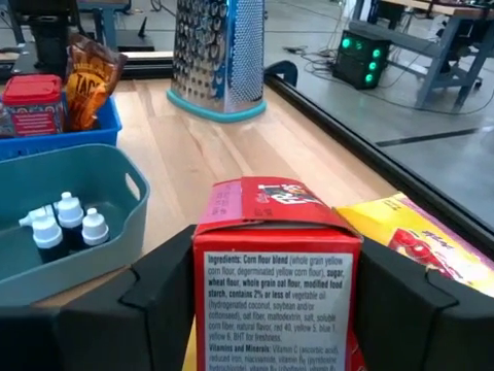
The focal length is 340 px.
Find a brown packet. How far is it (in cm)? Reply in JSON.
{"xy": [95, 66], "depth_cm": 34.2}
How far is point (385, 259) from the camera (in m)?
0.08
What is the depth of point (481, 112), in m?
3.14
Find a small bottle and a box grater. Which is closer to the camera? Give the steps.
Small bottle: at (95, 227), depth ≈ 23.2 cm
Box grater: at (216, 89), depth ≈ 47.8 cm
Comparison: 23.2 < 47.8
Answer: small bottle
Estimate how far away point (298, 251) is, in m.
0.08
